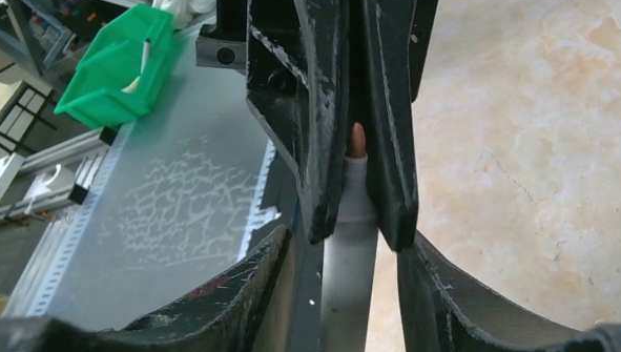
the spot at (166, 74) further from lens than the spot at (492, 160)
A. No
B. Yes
B.
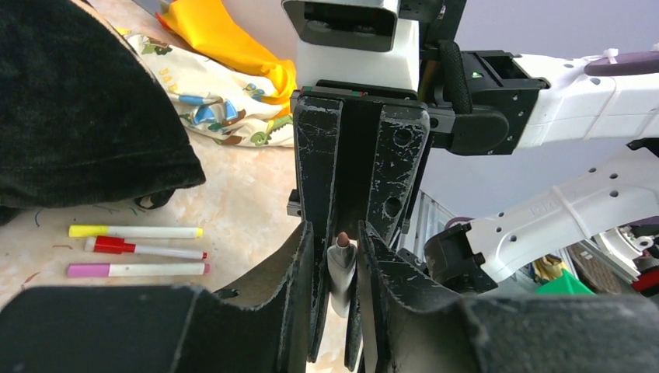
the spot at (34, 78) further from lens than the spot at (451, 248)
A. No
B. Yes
A.
